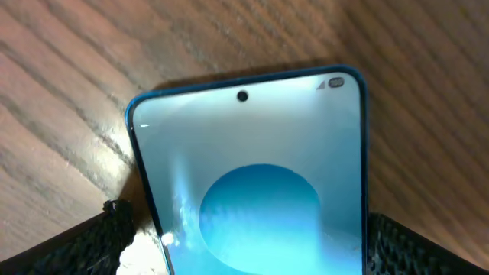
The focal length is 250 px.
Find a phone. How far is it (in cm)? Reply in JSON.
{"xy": [250, 142], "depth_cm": 8.5}
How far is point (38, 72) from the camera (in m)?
0.081
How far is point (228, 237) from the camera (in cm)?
9.1
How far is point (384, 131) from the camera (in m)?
0.089
